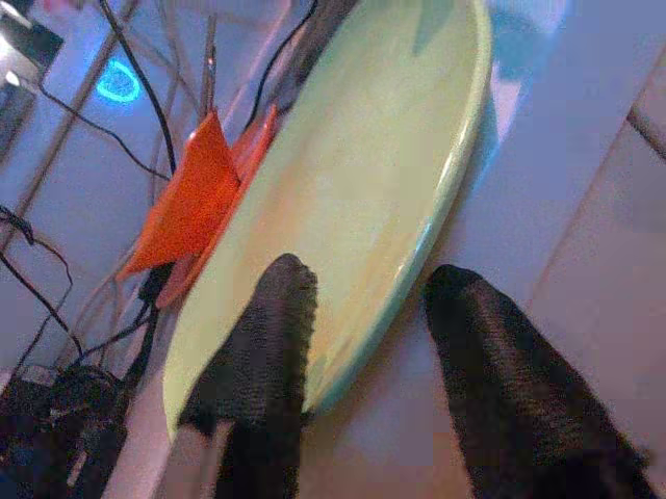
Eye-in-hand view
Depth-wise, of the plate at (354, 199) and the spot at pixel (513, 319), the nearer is the spot at pixel (513, 319).
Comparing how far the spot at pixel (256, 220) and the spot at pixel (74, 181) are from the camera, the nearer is the spot at pixel (256, 220).
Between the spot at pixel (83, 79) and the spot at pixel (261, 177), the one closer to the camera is the spot at pixel (261, 177).
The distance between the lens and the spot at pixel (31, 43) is 54 centimeters.
